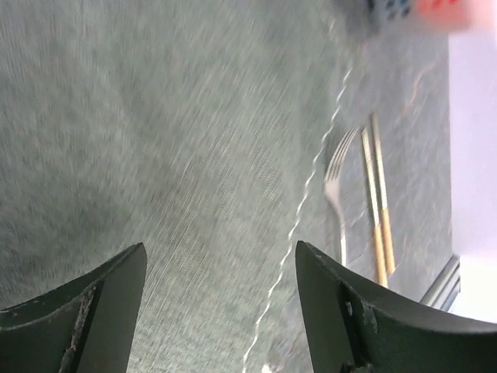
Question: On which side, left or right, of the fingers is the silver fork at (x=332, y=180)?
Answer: right

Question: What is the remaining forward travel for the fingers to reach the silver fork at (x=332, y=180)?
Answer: ~13.1 cm

